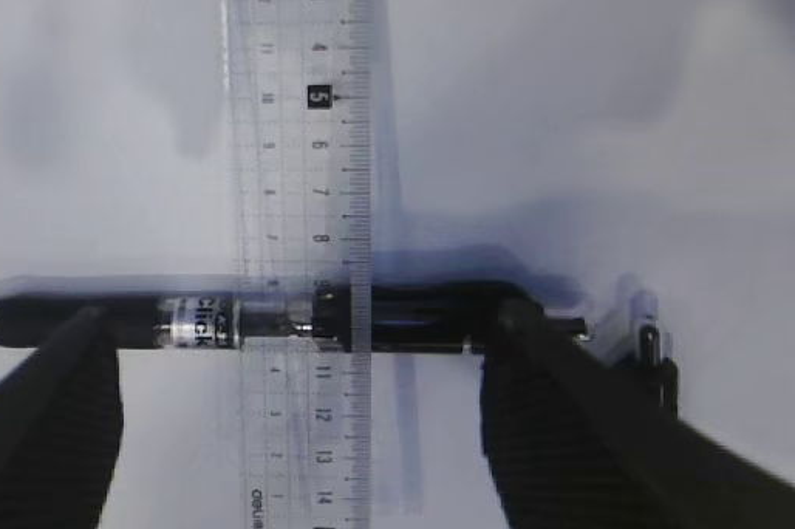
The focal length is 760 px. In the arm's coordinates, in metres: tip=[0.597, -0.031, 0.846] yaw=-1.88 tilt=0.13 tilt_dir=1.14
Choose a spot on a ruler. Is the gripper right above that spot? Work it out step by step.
Ruler: pixel (296, 133)
Spot straight below the gripper: (318, 204)
Offset right in the picture ≈ -0.006 m
Offset up in the picture ≈ 0.014 m
Picture right, in the arm's axes = (cos(yaw), sin(yaw)) = (cos(-1.88), sin(-1.88)) = (-0.304, -0.953)
Picture up, in the arm's axes = (-sin(yaw), cos(yaw)) = (0.953, -0.304)
Move = offset right × picture right + offset up × picture up = -0.006 × (-0.304, -0.953) + 0.014 × (0.953, -0.304) = (0.015, 0.001) m
New position = tip + move = (0.597, -0.031) + (0.015, 0.001) = (0.612, -0.030) m
Length of the move = √(0.015² + 0.001²) = 0.015 m
Lined up (within 0.02 m)? 0.015 < 0.02, so yes
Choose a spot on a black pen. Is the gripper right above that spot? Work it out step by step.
Black pen: pixel (255, 319)
Spot straight below the gripper: (318, 204)
Offset right in the picture ≈ -0.014 m
Offset up in the picture ≈ -0.029 m
Picture right, in the arm's axes = (cos(yaw), sin(yaw)) = (cos(-1.88), sin(-1.88)) = (-0.304, -0.953)
Picture up, in the arm's axes = (-sin(yaw), cos(yaw)) = (0.953, -0.304)
Move = offset right × picture right + offset up × picture up = -0.014 × (-0.304, -0.953) + (-0.029) × (0.953, -0.304) = (-0.023, 0.022) m
New position = tip + move = (0.597, -0.031) + (-0.023, 0.022) = (0.574, -0.009) m
Length of the move = √((-0.023)² + 0.022²) = 0.032 m
Lined up (within 0.02 m)? 0.032 ≥ 0.02, so no
